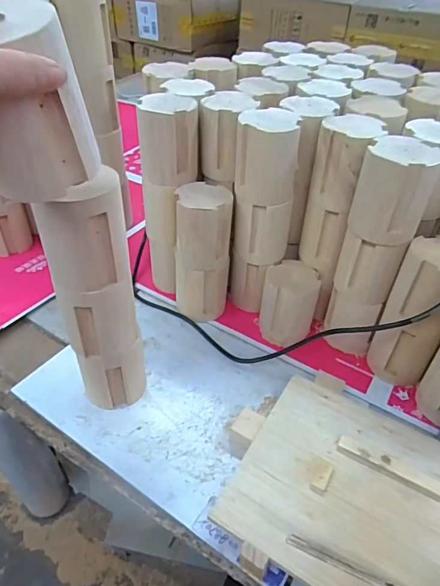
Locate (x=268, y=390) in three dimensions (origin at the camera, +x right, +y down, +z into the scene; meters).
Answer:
(0.067, 0.133, 0.572)

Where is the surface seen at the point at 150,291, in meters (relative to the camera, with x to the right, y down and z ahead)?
(-0.118, -0.003, 0.713)

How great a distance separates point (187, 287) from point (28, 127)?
38.7cm

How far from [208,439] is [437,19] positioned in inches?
78.64

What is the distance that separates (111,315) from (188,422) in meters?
0.18

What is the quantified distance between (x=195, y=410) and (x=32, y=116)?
0.40m

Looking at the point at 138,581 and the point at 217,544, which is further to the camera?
the point at 138,581

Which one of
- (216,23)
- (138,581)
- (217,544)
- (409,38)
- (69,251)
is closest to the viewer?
(69,251)

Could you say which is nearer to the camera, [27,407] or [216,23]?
[27,407]

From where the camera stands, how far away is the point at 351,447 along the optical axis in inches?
18.55

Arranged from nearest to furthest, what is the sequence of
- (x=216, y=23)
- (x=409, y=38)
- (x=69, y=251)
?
(x=69, y=251) < (x=409, y=38) < (x=216, y=23)

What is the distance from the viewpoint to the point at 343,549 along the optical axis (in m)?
0.40

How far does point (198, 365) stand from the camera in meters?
0.60

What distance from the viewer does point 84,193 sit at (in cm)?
35.5

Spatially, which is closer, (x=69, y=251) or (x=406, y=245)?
(x=69, y=251)

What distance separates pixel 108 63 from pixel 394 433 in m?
0.68

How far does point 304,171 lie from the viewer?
1.900 feet

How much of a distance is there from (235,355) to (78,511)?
0.73 metres

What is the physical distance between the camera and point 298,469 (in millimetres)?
455

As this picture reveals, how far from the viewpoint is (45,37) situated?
0.24 meters

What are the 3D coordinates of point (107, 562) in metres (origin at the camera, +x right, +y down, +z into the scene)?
(-0.269, 0.647, 1.005)

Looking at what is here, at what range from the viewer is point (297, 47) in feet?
2.54

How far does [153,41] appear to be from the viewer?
2531 millimetres
